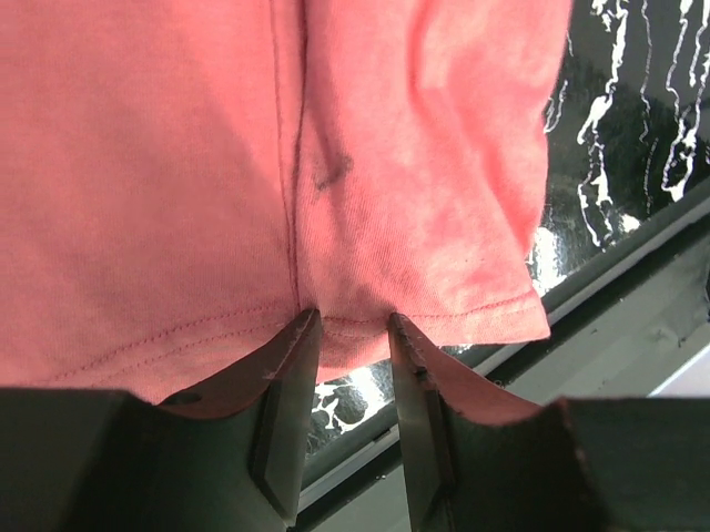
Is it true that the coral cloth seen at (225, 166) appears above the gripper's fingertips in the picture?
Yes
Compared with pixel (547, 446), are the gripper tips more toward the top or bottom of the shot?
Top
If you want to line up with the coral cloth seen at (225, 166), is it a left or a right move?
Left
